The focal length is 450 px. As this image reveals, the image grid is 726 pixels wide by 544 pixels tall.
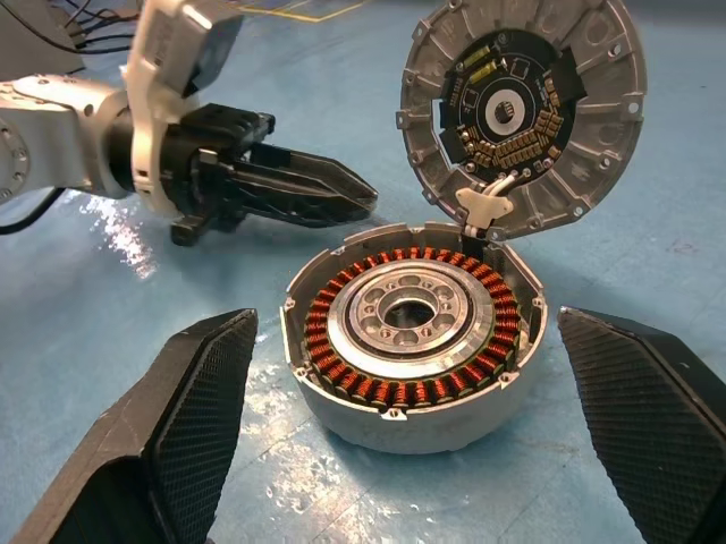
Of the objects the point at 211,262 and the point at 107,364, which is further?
the point at 211,262

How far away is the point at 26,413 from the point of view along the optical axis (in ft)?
0.654

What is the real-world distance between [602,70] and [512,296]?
0.078 meters

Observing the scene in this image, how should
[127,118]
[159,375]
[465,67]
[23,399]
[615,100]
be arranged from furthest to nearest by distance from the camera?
[127,118] > [23,399] > [465,67] > [615,100] > [159,375]

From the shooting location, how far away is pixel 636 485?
0.074m

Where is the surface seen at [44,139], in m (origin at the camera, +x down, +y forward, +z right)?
(-0.067, 0.223, -0.158)

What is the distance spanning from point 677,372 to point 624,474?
2.2 centimetres

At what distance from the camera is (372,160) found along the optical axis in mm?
314

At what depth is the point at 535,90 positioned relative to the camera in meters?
0.152

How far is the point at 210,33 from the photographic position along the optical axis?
19.0 cm

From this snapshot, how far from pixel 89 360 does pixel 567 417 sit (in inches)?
8.38

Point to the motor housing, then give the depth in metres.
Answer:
[415, 333], 0.157 metres

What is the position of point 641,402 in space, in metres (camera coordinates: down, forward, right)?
(0.022, 0.073, 0.047)

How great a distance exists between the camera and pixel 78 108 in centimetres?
22.4

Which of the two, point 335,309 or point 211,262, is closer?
point 335,309

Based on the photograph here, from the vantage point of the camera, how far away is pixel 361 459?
15.7 centimetres

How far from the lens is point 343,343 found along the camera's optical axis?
16.0 cm

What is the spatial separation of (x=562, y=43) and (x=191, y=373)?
14.3cm
